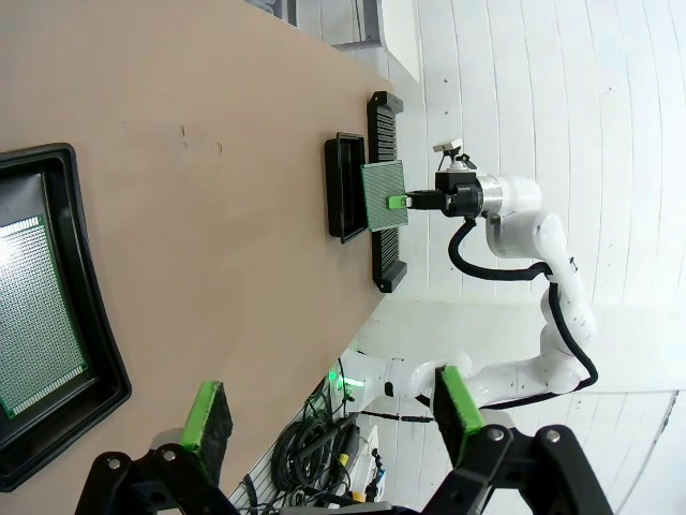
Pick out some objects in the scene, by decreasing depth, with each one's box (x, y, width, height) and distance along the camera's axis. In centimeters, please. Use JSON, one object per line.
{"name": "black slotted rack", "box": [368, 91, 39, 202], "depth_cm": 85.4}
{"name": "black plastic tray", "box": [325, 133, 43, 111], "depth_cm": 70.0}
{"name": "black plastic tray", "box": [0, 144, 131, 347], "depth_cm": 20.1}

